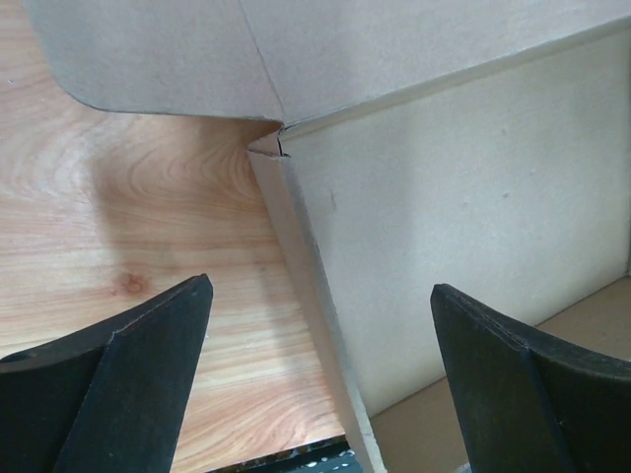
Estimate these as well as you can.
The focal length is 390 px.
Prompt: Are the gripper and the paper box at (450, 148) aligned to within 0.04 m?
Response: no

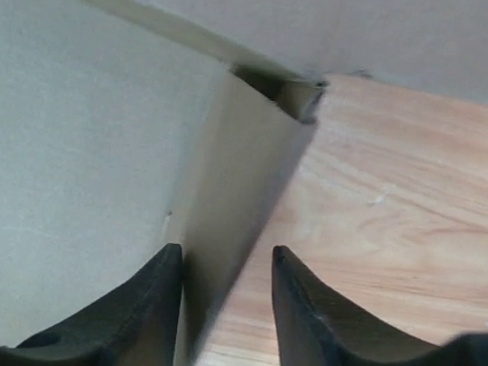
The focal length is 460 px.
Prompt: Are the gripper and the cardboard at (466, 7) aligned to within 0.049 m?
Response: no

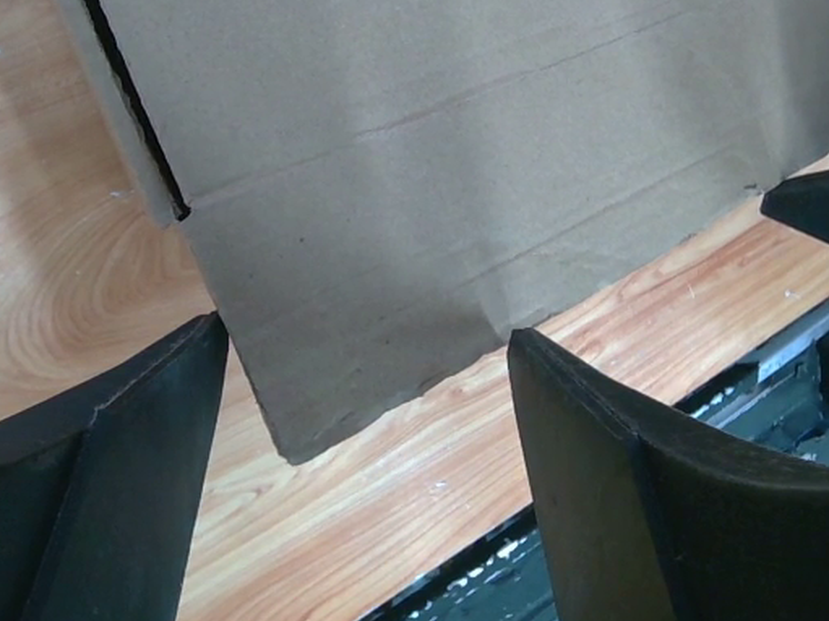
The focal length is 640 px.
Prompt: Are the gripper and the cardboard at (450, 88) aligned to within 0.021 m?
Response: no

